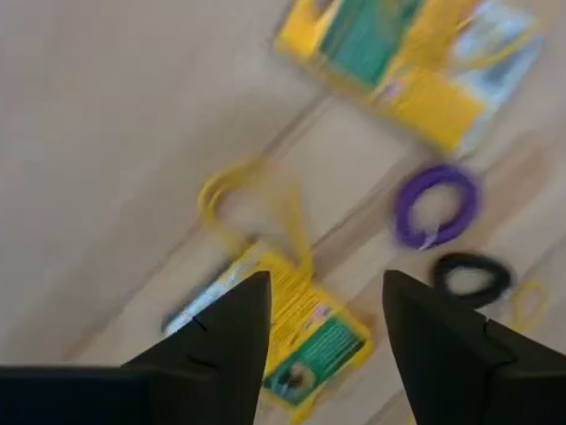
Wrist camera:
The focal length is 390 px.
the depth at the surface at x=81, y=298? ~195 mm
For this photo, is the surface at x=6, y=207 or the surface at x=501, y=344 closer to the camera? The surface at x=501, y=344
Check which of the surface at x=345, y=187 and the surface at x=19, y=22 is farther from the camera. The surface at x=345, y=187
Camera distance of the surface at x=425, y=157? ~207 mm
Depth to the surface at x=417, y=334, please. ~84 mm
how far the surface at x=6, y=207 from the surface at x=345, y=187 ~158 mm
